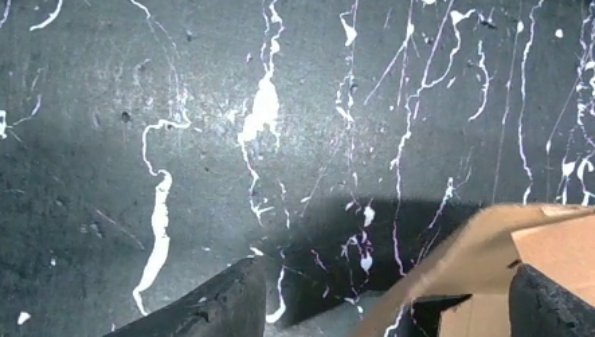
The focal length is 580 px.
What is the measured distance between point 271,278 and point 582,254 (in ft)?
0.425

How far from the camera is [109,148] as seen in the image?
0.773 feet

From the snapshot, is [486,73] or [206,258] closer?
[206,258]

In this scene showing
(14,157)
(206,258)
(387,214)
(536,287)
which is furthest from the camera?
(387,214)

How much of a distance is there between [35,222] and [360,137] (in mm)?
134

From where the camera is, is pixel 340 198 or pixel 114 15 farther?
pixel 340 198

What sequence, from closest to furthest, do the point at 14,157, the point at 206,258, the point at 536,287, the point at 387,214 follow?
the point at 536,287 → the point at 14,157 → the point at 206,258 → the point at 387,214

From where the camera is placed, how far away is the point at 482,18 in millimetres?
284

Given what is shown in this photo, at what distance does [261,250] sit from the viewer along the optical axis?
255mm

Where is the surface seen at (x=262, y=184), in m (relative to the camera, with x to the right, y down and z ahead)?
(-0.014, 0.007, 0.254)

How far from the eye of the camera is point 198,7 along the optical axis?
24.4 cm

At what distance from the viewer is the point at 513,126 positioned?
0.293 m

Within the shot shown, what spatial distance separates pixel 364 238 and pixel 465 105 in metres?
0.084

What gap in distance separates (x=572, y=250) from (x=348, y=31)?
13.5 cm

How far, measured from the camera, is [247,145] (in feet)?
0.825

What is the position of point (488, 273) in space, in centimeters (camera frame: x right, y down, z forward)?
(8.8, 4.8, 25.5)

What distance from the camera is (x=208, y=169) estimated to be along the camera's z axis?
24.7 cm

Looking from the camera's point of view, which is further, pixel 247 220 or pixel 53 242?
pixel 247 220

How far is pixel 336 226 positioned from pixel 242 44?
0.088m

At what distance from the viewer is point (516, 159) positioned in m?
0.295

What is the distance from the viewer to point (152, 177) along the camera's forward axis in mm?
241

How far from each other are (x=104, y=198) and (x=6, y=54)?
0.195ft

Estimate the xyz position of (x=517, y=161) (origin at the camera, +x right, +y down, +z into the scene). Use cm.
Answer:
(11.7, -0.4, 29.4)
